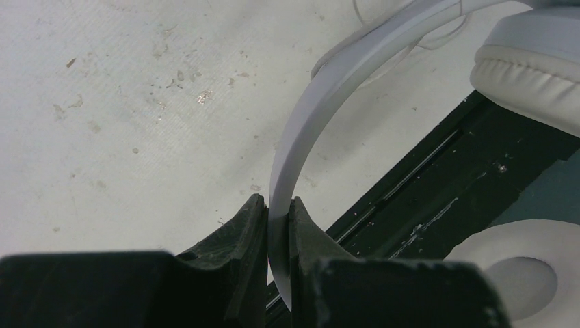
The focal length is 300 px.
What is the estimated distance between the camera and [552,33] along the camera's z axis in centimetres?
9.2

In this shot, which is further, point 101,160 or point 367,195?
point 367,195

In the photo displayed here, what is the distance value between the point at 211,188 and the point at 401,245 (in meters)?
0.267

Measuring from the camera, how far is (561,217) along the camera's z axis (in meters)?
0.429

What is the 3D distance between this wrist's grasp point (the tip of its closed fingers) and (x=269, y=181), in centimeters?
21.9

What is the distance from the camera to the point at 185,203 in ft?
1.184

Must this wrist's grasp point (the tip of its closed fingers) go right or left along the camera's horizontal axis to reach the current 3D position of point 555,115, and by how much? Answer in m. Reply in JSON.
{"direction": "right", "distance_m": 0.091}

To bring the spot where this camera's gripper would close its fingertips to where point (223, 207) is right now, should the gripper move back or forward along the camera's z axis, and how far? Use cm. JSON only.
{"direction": "forward", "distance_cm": 21.9}

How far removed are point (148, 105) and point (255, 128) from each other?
0.399 feet

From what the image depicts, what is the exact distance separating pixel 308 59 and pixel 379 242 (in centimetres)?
25.7

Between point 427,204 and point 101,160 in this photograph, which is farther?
point 427,204

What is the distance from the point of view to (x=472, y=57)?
0.360m

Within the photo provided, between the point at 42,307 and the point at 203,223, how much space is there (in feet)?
1.157

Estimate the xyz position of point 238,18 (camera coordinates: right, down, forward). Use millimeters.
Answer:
(-54, -162, 320)

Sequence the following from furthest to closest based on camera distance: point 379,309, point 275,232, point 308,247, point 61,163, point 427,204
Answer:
point 427,204
point 61,163
point 275,232
point 308,247
point 379,309

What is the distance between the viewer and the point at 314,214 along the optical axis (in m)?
0.385

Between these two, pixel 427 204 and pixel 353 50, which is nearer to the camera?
pixel 353 50

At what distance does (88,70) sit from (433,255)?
1.600ft

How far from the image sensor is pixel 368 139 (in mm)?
370

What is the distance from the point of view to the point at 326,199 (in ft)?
1.253

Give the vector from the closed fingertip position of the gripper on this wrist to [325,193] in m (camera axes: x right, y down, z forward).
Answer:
(0.053, 0.017, 0.231)

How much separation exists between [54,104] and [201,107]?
0.156 metres

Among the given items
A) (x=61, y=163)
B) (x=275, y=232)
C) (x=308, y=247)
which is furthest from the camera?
(x=61, y=163)

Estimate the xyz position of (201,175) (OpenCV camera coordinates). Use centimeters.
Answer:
(-10.4, 0.9, 35.5)

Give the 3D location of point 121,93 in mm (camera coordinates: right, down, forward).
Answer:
(-184, -81, 323)

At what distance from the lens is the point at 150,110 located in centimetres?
33.1

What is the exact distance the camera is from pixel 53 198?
0.340 meters
